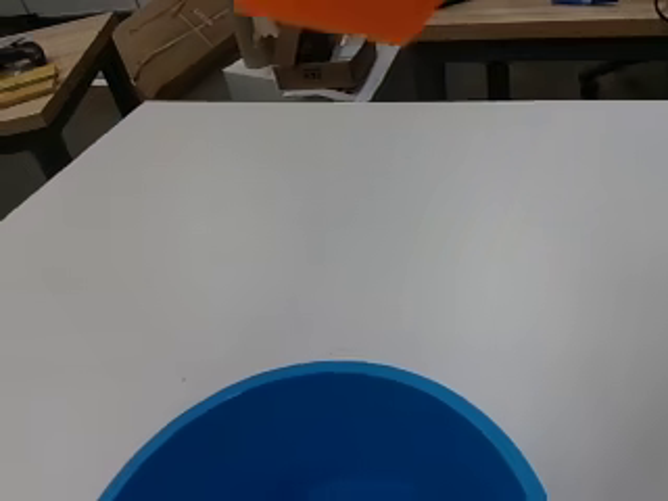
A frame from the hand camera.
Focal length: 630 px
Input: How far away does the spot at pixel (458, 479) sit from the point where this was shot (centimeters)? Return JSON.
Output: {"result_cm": 26.8}
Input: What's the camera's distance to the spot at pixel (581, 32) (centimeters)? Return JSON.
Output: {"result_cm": 101.6}
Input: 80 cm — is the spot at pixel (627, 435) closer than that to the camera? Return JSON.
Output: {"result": true}
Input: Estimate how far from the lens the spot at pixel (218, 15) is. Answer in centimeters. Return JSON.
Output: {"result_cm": 319.6}
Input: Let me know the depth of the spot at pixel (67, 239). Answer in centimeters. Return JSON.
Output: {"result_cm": 57.8}
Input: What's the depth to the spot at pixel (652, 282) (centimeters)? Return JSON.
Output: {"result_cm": 40.1}
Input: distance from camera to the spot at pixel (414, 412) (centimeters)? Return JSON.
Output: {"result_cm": 26.9}
